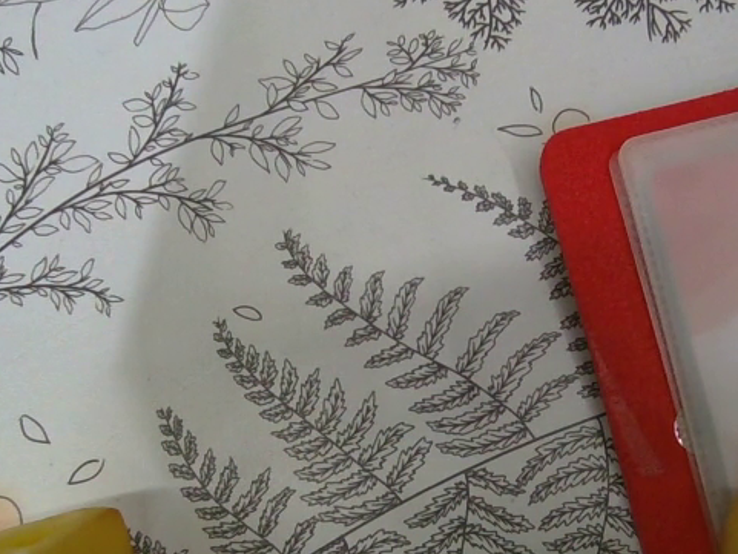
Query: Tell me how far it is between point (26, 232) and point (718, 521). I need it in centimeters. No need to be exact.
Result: Around 13 cm.
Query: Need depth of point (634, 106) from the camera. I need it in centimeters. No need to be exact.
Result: Close to 11 cm.
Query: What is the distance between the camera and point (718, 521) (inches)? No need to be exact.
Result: It's 3 in away.
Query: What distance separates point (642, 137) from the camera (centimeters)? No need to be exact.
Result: Somewhere near 10 cm.
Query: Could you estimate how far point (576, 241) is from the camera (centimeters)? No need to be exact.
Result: The depth is 10 cm.
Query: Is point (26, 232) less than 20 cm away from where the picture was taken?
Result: yes
